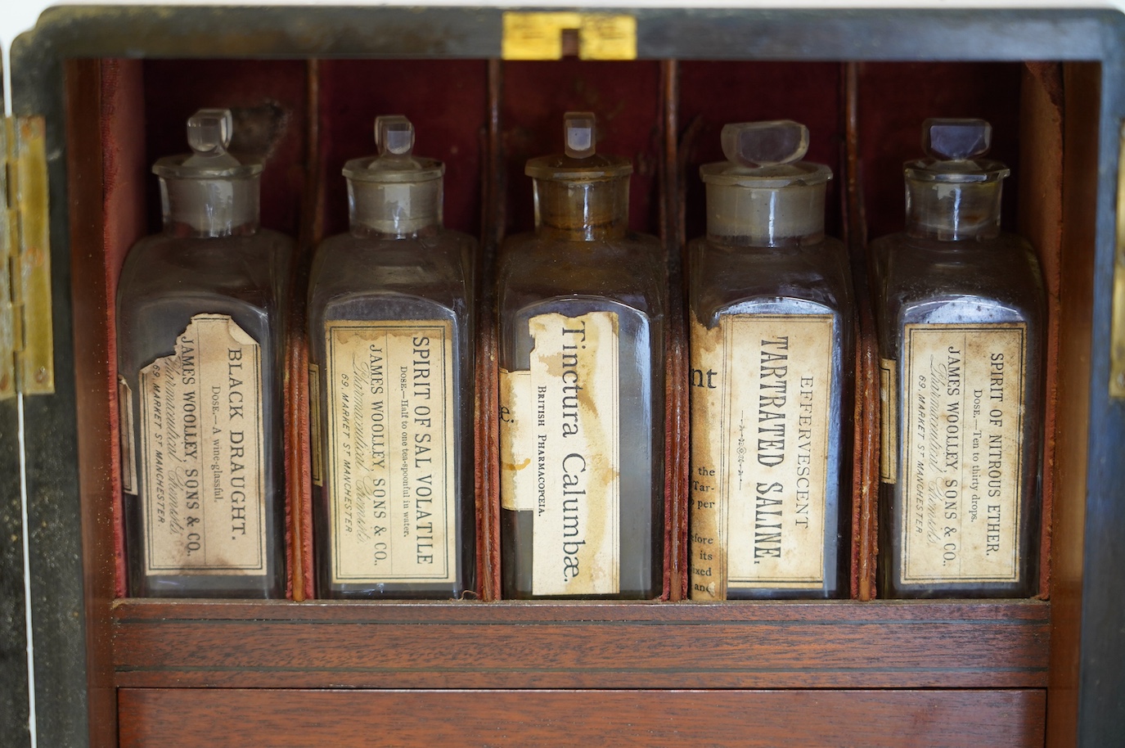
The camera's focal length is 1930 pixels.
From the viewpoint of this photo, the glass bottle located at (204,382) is fifty-three centimetres away.
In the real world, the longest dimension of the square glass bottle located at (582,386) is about thirteen centimetres.
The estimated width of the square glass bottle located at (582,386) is four centimetres.
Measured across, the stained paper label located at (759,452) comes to four centimetres.
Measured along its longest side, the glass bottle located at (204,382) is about fourteen centimetres.
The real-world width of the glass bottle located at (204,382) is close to four centimetres.
